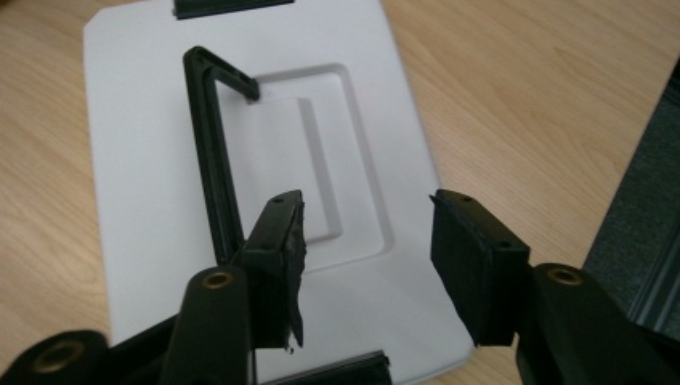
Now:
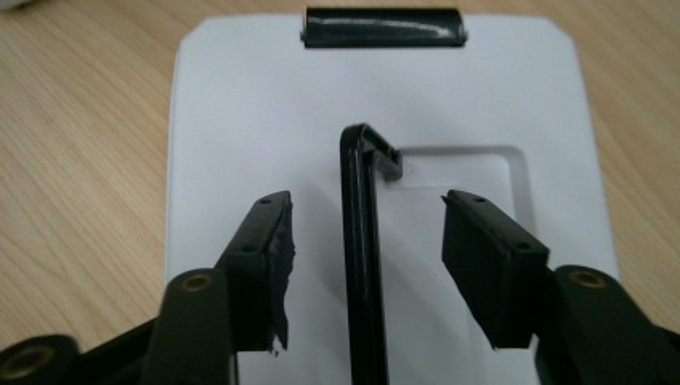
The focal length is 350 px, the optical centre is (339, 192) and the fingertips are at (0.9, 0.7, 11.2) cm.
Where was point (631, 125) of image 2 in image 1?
[444, 44]
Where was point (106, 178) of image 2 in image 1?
[44, 141]
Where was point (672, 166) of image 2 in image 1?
[478, 69]
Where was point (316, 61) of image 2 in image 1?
[186, 27]
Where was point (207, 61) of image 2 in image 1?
[107, 40]
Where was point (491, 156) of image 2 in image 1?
[326, 74]
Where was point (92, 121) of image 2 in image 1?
[27, 102]
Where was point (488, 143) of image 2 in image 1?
[319, 63]
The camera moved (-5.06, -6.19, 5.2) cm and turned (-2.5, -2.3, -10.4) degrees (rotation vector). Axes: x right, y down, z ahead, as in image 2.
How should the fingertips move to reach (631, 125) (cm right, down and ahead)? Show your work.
Match in image 1: (444, 44)
Lens distortion: small
With the camera's turn undone = (444, 44) rotated by (2.5, 2.3, 10.4) degrees = (489, 47)
Shift in x = 489 - 631 = -142 px
Pixels from centre = 489 - 339 = 150 px
Depth = (focal length × move right - pixels from centre × move ahead) / shift = (350 × (-5.06) - 150 × 5.2) / (-142) = (-1771 - 780) / (-142) = -2551 / (-142) = 18.0 cm
Right of the camera ≈ 15.2 cm
Down from the camera ≈ -3.4 cm
From the fingertips = (right, down, depth) - fingertips = (15.2, -3.4, 18.0) - (0.9, 0.7, 11.2) = (14.3, -4.1, 6.8) cm
Between the fingers? no
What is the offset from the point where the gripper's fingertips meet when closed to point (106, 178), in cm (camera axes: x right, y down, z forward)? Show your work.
Match in image 1: (44, 141)
Lens distortion: small
With the camera's turn undone = (44, 141) rotated by (2.5, 2.3, 10.4) degrees = (79, 77)
Shift in y = 77 - 178 = -101 px
Pixels from centre = 77 - 192 = -115 px
Depth = (focal length × move down - pixels from centre × move ahead) / shift = (350 × (-6.19) - (-115) × 5.2) / (-101) = (-2166.5 - (-598)) / (-101) = -1568.5 / (-101) = 15.5 cm
Right of the camera = (x - centre x) × depth / focal length = (106 - 339) × 15.5 / 350 = -10.3 cm
Down from the camera = (y - centre y) × depth / focal length = (178 - 192) × 15.5 / 350 = -0.6 cm
From the fingertips = (right, down, depth) - fingertips = (-10.3, -0.6, 15.5) - (0.9, 0.7, 11.2) = (-11.2, -1.3, 4.3) cm
Between the fingers? no
